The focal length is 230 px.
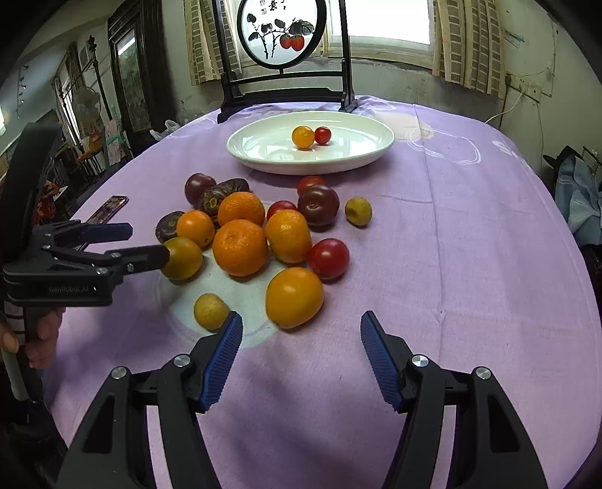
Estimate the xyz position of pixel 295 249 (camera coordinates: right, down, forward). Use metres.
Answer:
(-0.005, -0.005, 0.170)

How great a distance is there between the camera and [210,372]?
7.1 cm

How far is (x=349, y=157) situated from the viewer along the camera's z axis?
23.4cm

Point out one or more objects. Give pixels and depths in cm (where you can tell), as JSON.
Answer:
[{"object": "black-framed round screen", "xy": [280, 34]}, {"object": "yellow-orange fruit", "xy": [294, 296], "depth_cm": 13.9}, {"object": "small yellow fruit", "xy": [211, 311], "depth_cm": 14.6}, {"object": "red tomato", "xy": [322, 134], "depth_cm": 31.9}, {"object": "purple cloth", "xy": [470, 245], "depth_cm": 18.4}]

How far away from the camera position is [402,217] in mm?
220

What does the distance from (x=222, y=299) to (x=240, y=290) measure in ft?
0.05

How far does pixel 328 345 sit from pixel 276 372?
0.04 m

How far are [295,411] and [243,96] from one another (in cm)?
71.5

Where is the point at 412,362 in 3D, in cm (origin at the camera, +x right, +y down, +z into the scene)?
(4.0, 3.9, 7.2)

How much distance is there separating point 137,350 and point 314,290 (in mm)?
156

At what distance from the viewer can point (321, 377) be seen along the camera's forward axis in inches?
5.12

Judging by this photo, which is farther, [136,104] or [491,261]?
[136,104]

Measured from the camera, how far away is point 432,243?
0.19 metres

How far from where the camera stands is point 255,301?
0.564ft

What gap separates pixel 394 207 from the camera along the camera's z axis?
0.23 meters

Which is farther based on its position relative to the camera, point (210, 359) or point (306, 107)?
point (306, 107)

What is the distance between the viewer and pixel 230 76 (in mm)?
494

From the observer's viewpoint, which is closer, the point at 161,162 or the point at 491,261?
the point at 491,261
